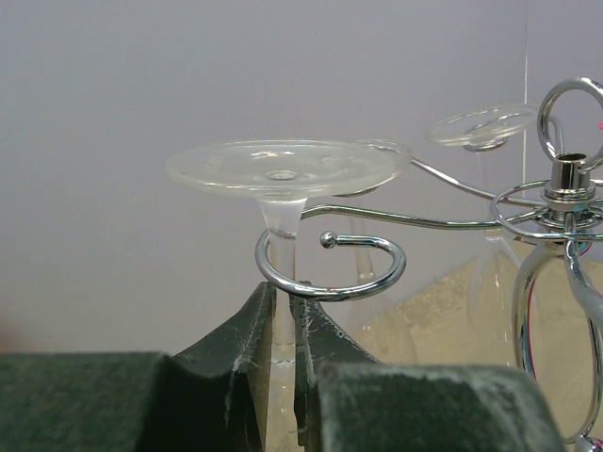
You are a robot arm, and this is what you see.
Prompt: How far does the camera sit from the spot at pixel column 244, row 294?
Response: roughly 19.4 inches

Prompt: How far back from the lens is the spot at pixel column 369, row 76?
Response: roughly 20.3 inches

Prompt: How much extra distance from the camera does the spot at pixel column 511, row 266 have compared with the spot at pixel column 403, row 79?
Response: roughly 5.0 inches

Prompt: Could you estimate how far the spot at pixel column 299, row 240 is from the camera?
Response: roughly 20.4 inches

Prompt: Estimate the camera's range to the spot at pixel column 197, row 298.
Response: roughly 18.1 inches

